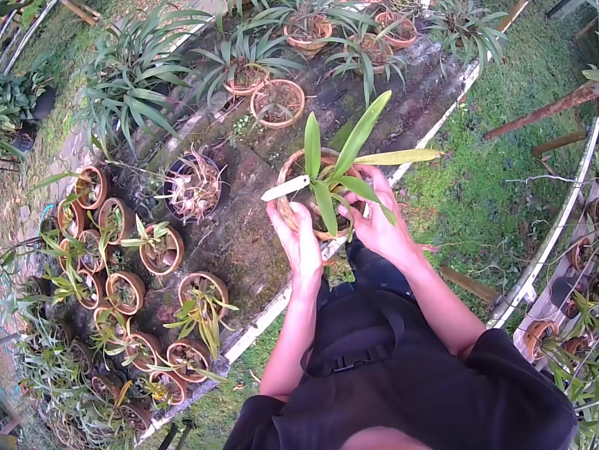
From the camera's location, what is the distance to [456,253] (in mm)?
1347

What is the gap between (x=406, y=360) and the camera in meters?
0.285

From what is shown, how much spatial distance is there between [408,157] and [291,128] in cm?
49.8

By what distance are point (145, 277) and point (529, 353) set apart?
4.796ft

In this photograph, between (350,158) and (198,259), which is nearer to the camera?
(350,158)

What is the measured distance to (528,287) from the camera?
70.9 cm

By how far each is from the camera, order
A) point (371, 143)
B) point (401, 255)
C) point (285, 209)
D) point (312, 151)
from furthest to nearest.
1. point (371, 143)
2. point (285, 209)
3. point (401, 255)
4. point (312, 151)

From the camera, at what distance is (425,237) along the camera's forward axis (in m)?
1.365

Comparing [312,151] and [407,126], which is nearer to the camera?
[312,151]

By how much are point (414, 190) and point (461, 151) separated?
0.391 meters

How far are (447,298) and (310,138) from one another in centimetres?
29.7

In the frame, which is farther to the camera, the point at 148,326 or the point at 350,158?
the point at 148,326

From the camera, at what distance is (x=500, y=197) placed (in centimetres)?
130.3

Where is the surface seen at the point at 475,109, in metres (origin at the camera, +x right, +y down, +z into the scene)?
(1.068, -0.703, 1.237)

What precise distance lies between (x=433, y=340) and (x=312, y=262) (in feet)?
0.716

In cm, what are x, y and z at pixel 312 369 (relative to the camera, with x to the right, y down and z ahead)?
(1.7, 20.9, 34.4)

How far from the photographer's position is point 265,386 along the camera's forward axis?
39.1 cm

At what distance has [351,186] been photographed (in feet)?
1.021

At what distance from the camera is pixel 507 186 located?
1.283 meters

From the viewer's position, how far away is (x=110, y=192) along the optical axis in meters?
0.770

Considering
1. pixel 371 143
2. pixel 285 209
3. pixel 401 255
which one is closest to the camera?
pixel 401 255

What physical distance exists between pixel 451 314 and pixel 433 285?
59 millimetres

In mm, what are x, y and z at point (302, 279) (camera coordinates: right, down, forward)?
(4, 80, 385)
